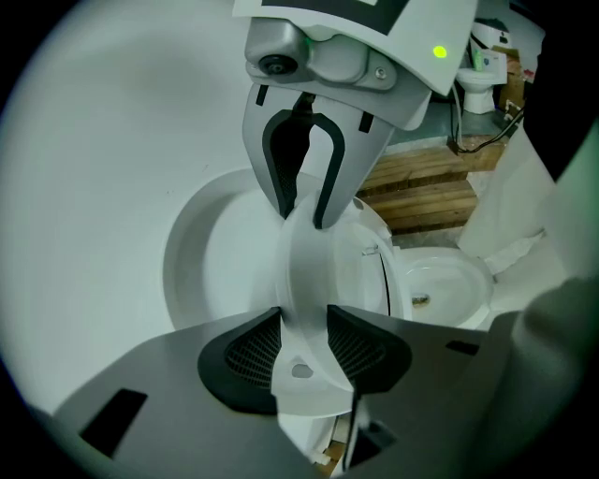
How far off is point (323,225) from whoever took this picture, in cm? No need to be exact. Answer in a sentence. The depth is 12 cm.
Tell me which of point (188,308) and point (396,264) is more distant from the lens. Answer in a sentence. Point (396,264) is further.
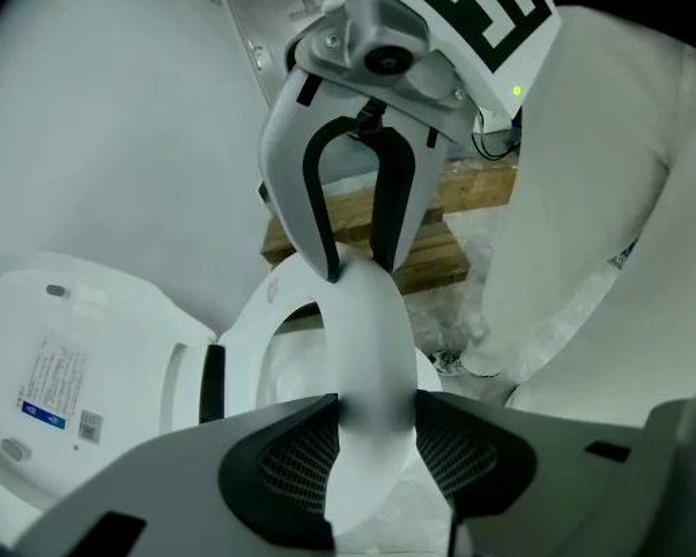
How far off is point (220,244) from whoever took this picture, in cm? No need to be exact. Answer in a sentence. The depth is 82 cm.
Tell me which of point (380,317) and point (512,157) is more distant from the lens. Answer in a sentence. Point (512,157) is further.
